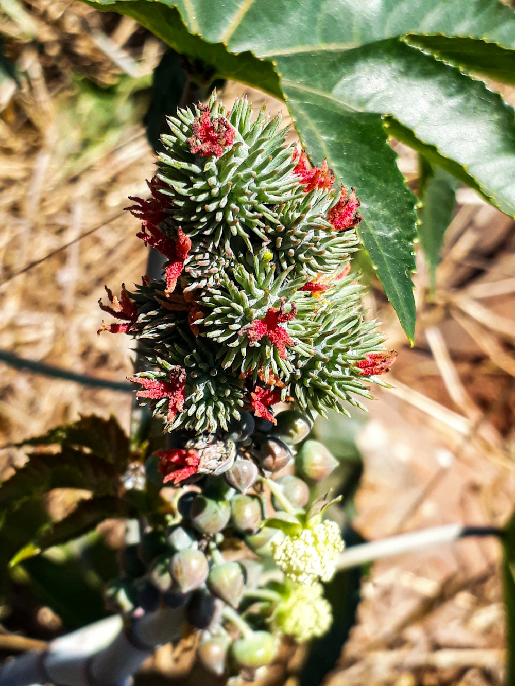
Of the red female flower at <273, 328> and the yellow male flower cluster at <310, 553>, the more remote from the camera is the yellow male flower cluster.
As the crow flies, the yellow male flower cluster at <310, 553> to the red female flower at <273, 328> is 5 centimeters.
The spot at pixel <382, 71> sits 17 centimeters from the camera.
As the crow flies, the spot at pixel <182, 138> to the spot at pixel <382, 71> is 5 centimeters.
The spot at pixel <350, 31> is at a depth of 18 centimeters.
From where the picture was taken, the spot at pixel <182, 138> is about 15 centimeters away.
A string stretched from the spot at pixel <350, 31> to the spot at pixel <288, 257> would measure 6 centimeters.
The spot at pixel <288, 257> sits 15 centimeters from the camera.
